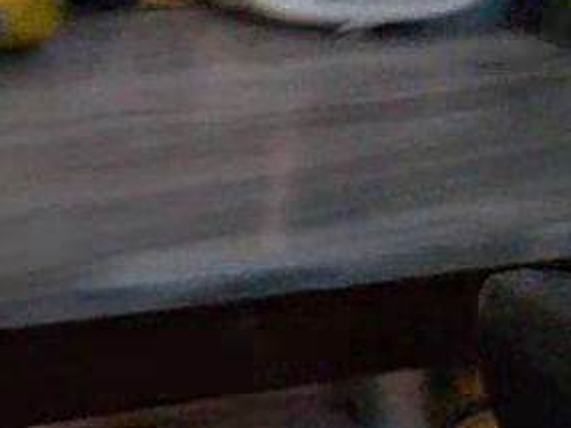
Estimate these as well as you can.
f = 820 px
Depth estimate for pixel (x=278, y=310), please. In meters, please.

~0.364 meters.

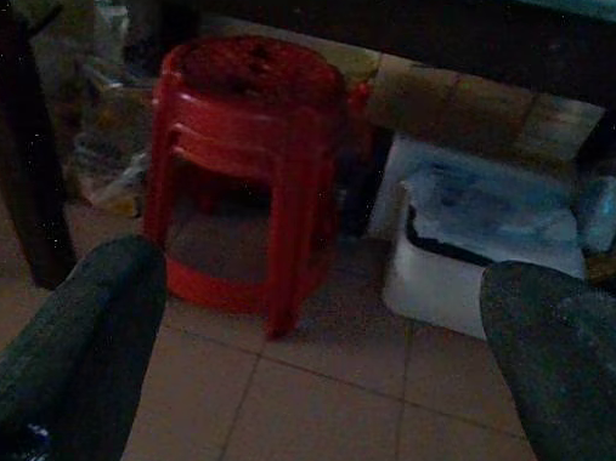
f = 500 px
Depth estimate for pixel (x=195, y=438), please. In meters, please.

~0.807 meters.

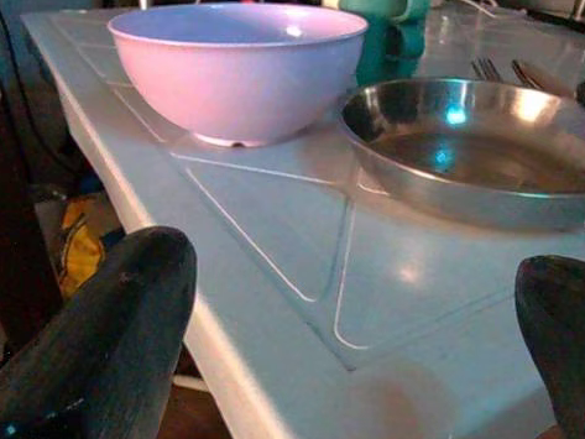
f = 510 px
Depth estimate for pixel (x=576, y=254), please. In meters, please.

~0.202 meters.

